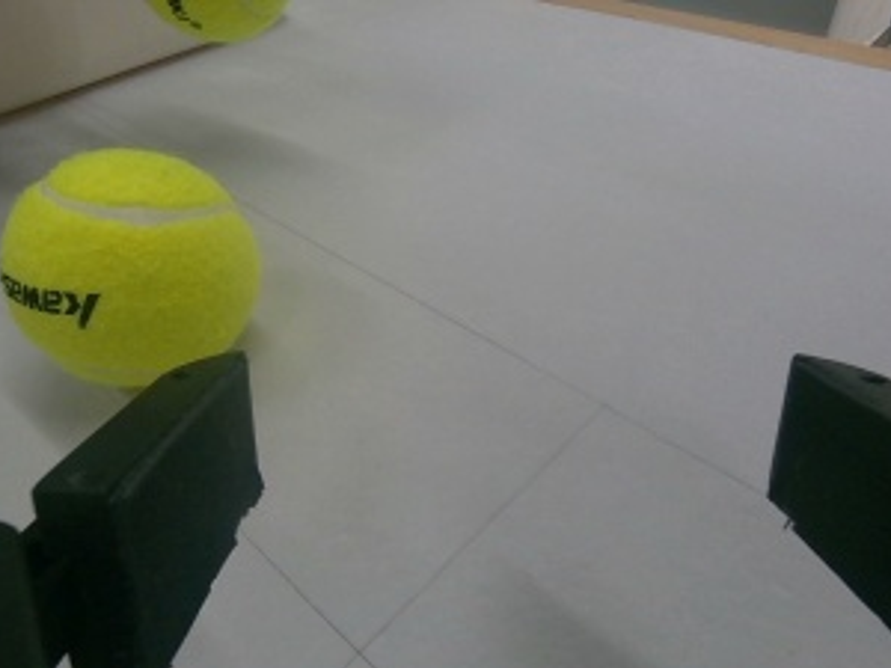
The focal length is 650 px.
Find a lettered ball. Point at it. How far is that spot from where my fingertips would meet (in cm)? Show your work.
Where the fingertips would meet: at (504, 393), depth ≈ 11.2 cm
Lettered ball: at (129, 265), depth ≈ 15.8 cm
Forward = object depth − fingertip depth = 15.8 − 11.2 = 4.6 cm
Right of the fingertips ≈ -8.8 cm
Down from the fingertips ≈ -2.9 cm
Total distance = √(forward² + right² + down²) = √(4.6² + (-8.8)² + (-2.9)²) = 10.3 cm
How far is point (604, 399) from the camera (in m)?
0.186
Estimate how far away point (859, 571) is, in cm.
8.0
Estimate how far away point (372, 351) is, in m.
0.205
